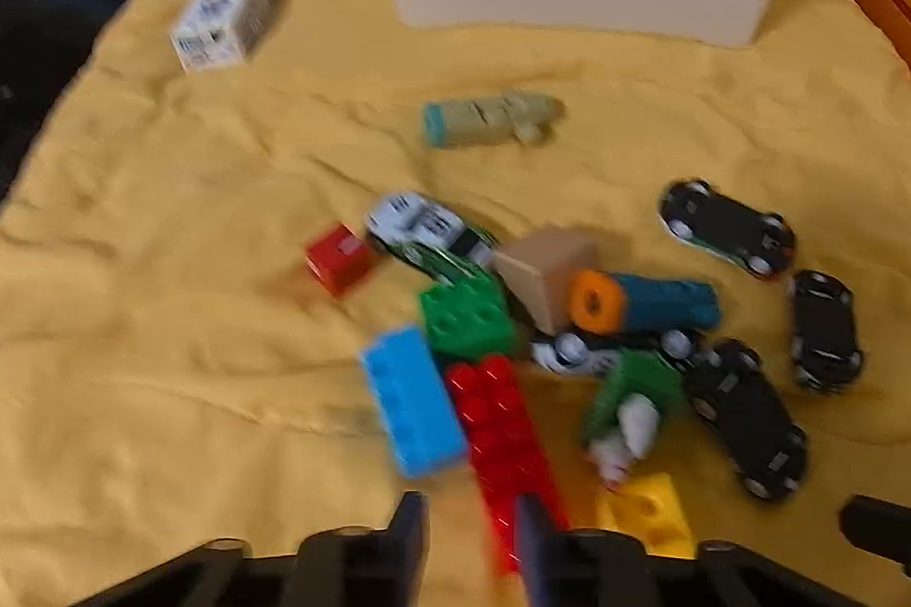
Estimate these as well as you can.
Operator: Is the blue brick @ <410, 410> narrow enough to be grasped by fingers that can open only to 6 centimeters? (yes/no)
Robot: yes
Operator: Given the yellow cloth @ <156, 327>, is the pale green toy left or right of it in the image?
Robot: right
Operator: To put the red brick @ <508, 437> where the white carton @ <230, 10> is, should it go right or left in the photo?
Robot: left
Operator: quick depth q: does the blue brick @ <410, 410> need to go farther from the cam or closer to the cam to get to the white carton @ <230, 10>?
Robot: farther
